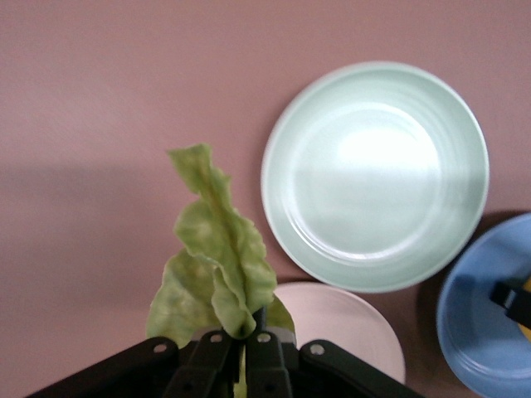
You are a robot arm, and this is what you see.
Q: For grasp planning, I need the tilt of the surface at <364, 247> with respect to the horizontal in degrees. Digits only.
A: 4
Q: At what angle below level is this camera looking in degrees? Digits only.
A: 82
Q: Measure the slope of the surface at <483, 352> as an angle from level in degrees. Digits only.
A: 7
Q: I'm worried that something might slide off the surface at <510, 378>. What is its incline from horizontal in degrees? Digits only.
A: 28
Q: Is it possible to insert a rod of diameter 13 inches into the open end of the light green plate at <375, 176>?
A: No
